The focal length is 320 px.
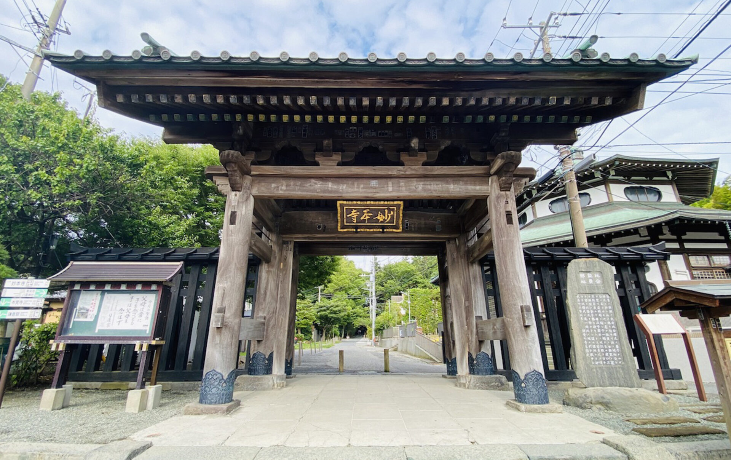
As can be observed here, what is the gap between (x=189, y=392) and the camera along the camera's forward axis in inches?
258

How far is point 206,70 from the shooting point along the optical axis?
4355mm

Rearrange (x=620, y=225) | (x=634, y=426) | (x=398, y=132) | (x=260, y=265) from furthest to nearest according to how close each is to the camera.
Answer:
(x=620, y=225)
(x=260, y=265)
(x=398, y=132)
(x=634, y=426)

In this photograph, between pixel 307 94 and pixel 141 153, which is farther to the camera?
pixel 141 153

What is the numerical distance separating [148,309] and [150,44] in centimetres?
407

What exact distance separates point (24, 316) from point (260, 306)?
12.2ft

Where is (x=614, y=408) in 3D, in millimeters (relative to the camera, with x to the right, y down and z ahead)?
(3703, 2649, 4723)

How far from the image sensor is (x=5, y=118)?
827cm

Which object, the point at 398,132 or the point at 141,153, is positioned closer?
the point at 398,132

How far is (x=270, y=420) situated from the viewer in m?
4.03

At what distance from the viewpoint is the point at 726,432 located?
3703mm

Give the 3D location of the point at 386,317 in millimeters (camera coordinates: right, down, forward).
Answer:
(2518, 10413, 37812)

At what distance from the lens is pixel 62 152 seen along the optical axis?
7.91 metres

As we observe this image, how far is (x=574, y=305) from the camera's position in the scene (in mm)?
5902

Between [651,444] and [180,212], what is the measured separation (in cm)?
1383

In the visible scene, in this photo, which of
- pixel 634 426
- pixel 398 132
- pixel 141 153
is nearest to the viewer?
pixel 634 426

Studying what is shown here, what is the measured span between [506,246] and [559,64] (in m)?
2.66

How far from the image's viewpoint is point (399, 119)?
16.6 feet

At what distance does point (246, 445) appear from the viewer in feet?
10.1

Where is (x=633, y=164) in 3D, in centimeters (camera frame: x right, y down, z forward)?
(1189, -289, 1406)

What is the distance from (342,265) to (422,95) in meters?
42.7

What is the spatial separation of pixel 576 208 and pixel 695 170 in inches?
378

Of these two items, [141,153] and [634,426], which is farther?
[141,153]
